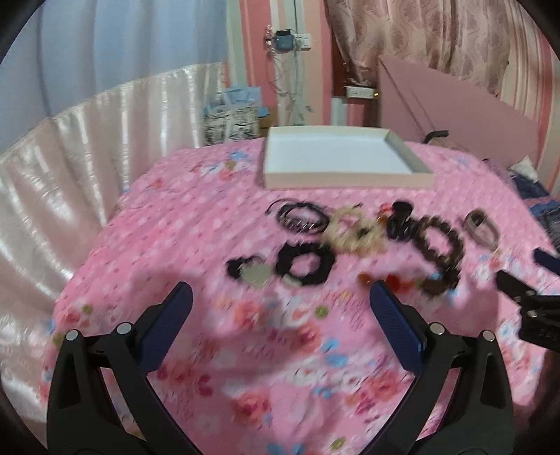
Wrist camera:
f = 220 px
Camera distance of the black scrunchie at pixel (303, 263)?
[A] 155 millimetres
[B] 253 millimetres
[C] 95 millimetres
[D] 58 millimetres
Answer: [B]
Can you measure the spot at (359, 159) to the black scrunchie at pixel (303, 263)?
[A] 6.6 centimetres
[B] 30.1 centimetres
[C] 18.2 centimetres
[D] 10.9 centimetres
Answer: [B]
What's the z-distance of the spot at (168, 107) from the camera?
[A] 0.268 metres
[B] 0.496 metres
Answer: [B]
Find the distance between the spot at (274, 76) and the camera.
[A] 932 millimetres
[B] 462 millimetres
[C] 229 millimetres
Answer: [A]
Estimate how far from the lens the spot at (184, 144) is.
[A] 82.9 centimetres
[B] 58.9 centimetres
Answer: [B]
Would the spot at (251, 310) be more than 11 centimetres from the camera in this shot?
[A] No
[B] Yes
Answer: [B]
